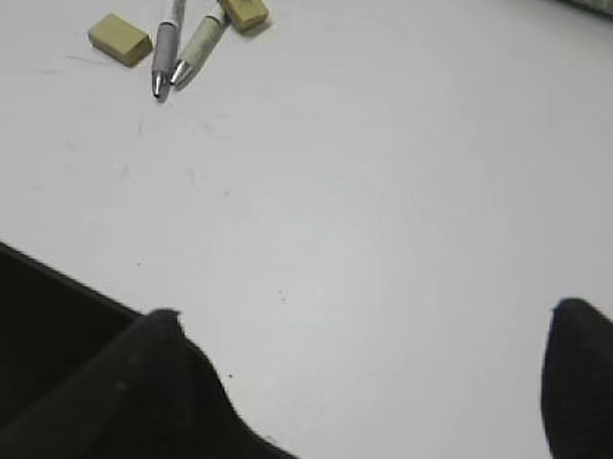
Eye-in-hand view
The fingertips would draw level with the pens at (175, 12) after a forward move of 373 millimeters.
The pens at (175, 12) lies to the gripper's left.
